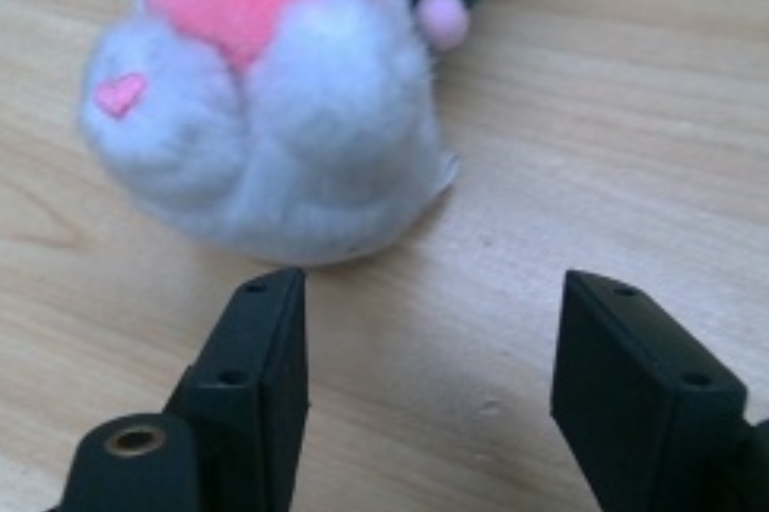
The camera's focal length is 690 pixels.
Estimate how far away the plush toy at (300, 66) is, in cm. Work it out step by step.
Actual size ~ 4.3 cm
Opposite edges: (126, 22), (431, 100)
Size in pixels = sqrt((431 - 126)**2 + (100 - 22)**2) = 315 px
Distance = focal length * actual size / size in pixels = 690 * 4.3 / 315 = 9.4 cm
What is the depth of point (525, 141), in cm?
14.2
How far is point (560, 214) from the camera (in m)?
0.136
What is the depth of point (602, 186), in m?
0.138
